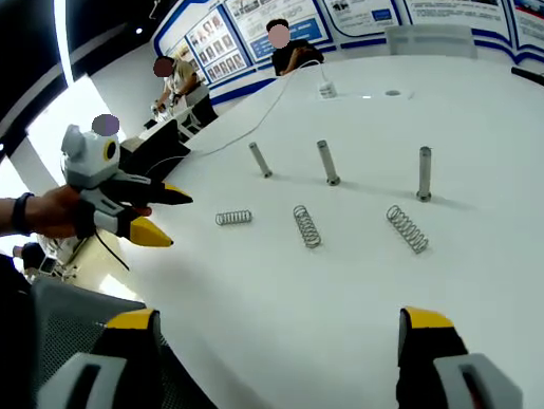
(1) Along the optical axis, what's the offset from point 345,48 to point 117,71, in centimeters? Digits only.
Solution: 139.3
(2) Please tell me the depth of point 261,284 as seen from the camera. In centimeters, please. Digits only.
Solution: 20.6
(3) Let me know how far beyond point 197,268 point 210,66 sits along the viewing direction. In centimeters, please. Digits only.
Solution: 277.9
